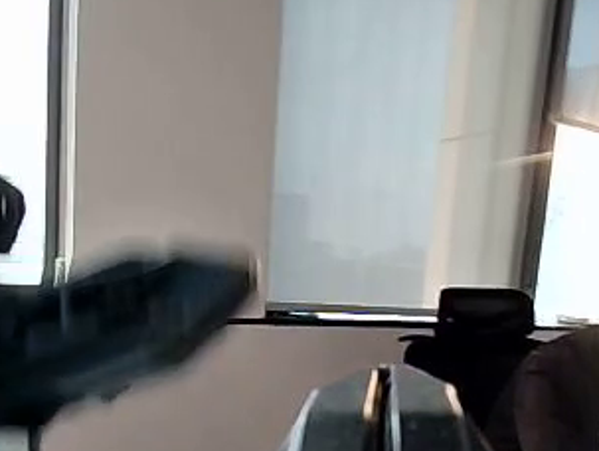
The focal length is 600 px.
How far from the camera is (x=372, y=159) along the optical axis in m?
1.90

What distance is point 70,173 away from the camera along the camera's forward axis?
57.66 inches

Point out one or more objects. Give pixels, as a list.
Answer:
- black chair (467, 335)

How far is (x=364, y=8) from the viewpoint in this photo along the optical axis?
1906mm

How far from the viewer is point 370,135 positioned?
1.90 m

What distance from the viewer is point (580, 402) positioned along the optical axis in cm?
104.2

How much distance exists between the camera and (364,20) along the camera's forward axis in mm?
1905

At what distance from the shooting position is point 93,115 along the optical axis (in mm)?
1490
